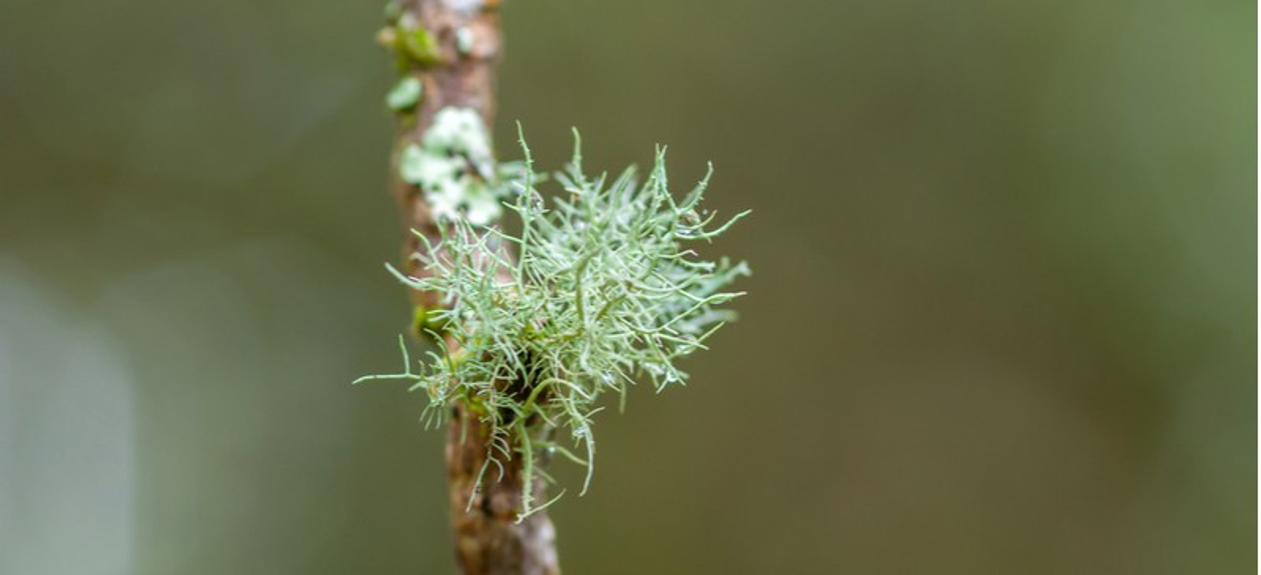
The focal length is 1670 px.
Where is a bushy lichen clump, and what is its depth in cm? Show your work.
Location: (568, 307)
Endpoints: (429, 415), (706, 181)
Size in the image = √((706 − 429)² + (415 − 181)²) = 363 px
True size ≈ 3.5 cm
Distance = focal length × true size / size in the image = 1670 × 3.5 / 363 = 16.1 cm
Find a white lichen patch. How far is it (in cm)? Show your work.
Location: (457, 169)
Endpoints: (434, 115), (483, 224)
Size in the image = √((483 − 434)² + (224 − 115)²) = 120 px
True size ≈ 1.4 cm
Distance = focal length × true size / size in the image = 1670 × 1.4 / 120 = 19.5 cm
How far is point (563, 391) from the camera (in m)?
0.162
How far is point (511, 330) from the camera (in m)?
0.158
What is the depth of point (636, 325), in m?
0.165
